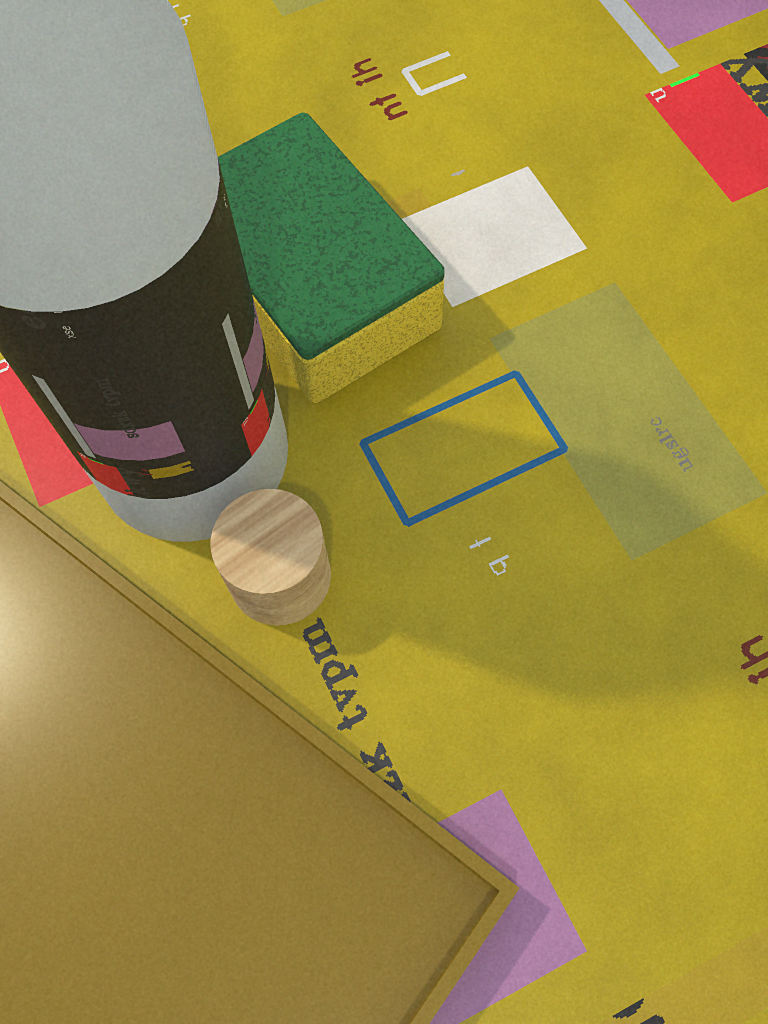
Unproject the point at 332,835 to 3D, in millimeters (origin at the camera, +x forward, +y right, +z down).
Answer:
(326, -17, 108)

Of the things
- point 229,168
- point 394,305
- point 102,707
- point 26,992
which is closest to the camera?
point 26,992

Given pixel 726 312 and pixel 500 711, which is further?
pixel 726 312

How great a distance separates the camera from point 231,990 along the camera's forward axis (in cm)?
30.8

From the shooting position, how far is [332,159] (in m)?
0.39

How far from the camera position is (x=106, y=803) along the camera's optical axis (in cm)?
33.2

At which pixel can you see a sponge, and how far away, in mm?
(326, 258), 374 mm

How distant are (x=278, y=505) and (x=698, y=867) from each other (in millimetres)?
184

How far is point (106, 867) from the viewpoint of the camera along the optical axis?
0.32m

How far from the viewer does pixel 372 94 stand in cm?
45.9

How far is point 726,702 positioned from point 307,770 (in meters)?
0.15

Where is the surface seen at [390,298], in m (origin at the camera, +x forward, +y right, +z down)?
(0.366, 0.002, -0.080)

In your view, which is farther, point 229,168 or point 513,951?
point 229,168

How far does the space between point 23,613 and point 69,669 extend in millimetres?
29

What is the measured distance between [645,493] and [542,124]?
0.19m

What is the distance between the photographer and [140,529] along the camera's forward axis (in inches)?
14.59

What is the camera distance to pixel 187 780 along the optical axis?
0.33 meters

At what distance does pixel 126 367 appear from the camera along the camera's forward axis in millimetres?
260
